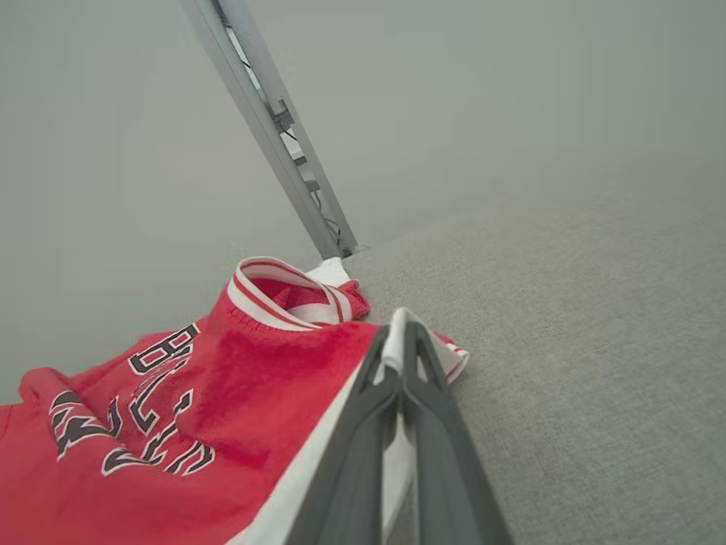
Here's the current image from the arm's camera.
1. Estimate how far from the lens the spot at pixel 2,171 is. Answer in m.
0.57 metres.
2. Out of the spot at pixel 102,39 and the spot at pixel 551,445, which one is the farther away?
My answer is the spot at pixel 102,39.
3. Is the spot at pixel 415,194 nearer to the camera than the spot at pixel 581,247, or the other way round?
The spot at pixel 581,247, I think.
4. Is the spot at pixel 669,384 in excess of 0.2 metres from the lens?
No.
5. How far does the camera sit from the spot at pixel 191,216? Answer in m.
Approximately 0.63 metres.
